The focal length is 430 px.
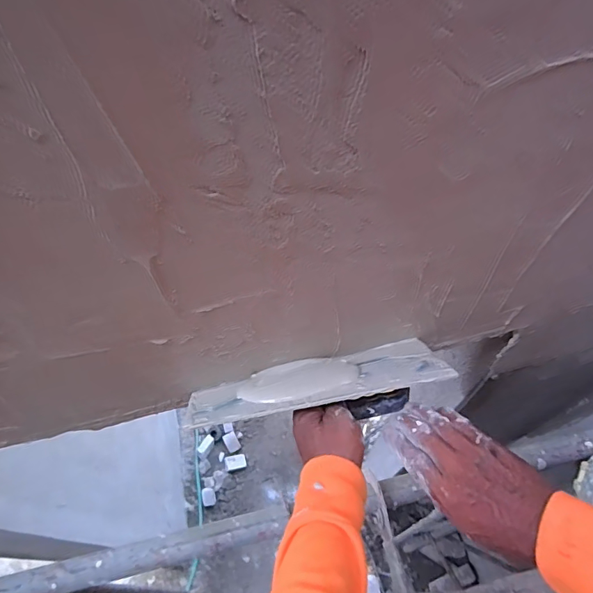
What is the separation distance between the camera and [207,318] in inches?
15.39

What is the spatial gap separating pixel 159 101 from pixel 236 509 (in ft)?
7.962

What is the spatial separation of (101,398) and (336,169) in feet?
1.173

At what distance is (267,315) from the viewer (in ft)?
1.346

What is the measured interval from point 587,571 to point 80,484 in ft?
4.069

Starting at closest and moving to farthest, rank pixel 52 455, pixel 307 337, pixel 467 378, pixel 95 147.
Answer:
pixel 95 147, pixel 307 337, pixel 467 378, pixel 52 455

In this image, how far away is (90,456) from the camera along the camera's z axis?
1299 millimetres

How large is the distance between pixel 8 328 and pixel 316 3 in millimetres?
313

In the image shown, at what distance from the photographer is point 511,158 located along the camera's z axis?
12.48 inches

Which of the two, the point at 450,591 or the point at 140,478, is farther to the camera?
the point at 140,478

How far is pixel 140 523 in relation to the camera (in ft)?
5.061

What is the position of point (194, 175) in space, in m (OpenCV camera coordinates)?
(-0.063, -0.075, 0.265)

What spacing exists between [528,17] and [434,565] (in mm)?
658

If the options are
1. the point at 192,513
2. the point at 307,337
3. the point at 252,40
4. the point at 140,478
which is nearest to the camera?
the point at 252,40

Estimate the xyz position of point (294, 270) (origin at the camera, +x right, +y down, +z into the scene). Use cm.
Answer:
(-0.1, -2.2, 36.4)

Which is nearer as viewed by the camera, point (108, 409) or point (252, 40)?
point (252, 40)

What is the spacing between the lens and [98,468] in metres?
1.324

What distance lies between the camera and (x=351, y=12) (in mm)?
211

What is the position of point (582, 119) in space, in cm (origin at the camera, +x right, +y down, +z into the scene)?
(20.1, -12.5, 30.3)

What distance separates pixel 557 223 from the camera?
401 millimetres

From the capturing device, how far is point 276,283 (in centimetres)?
37.6

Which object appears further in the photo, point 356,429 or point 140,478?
point 140,478

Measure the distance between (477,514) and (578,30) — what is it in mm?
371
